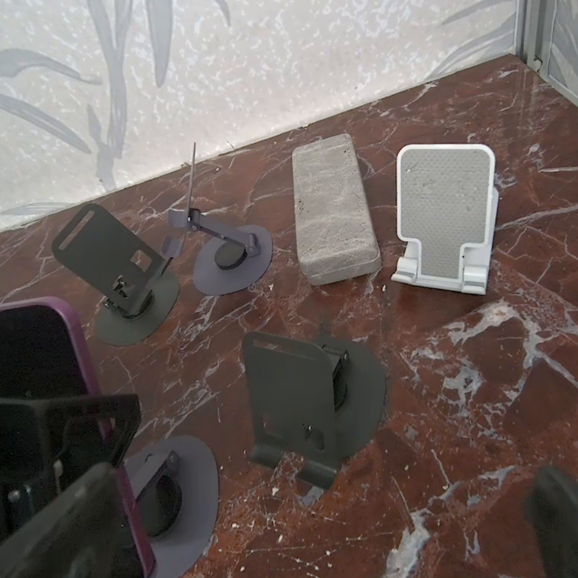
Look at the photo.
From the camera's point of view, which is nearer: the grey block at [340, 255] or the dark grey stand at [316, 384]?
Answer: the dark grey stand
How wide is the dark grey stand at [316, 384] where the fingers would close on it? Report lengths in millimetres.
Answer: 89 millimetres
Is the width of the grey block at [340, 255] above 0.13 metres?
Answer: no
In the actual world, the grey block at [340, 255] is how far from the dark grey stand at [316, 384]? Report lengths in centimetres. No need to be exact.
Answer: 13 centimetres
